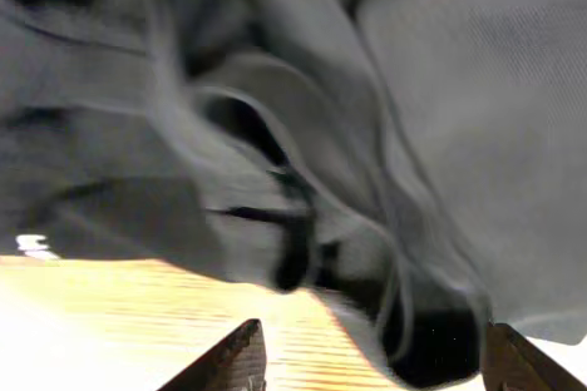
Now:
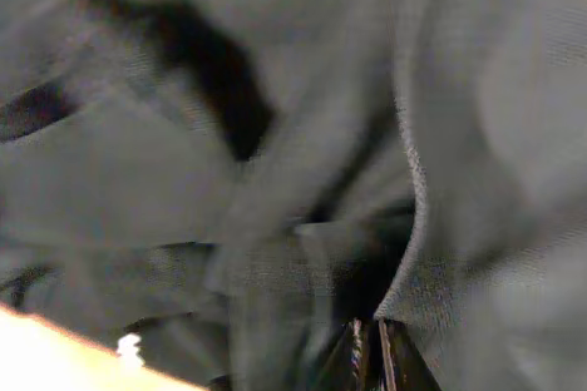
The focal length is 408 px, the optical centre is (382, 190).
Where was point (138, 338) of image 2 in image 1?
[33, 234]
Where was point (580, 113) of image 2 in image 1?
out of view
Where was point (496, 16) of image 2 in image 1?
out of view
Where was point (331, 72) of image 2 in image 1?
out of view
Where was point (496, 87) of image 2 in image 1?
out of view
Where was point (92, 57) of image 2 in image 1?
out of view
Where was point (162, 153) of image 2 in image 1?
out of view
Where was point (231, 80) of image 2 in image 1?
out of view
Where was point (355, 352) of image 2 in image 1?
on the gripper
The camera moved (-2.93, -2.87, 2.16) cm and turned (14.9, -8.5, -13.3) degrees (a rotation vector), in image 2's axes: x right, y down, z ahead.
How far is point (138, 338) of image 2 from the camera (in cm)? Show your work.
Same point in image 1: (33, 234)
Lens distortion: small
Corrected for the turn = (33, 234) rotated by (-14.9, 8.5, 13.3) degrees = (104, 264)
Disparity in y = 264 - 338 = -74 px
Pixels from centre = 264 - 190 = 74 px
Depth = (focal length * move down - pixels from centre * move ahead) / disparity = (408 * (-2.87) - 74 * 2.16) / (-74) = (-1170.96 - 159.84) / (-74) = -1330.8 / (-74) = 18.0 cm
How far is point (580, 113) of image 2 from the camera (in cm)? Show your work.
Same point in image 1: out of view, so can't triangulate
Depth: about 9.3 cm
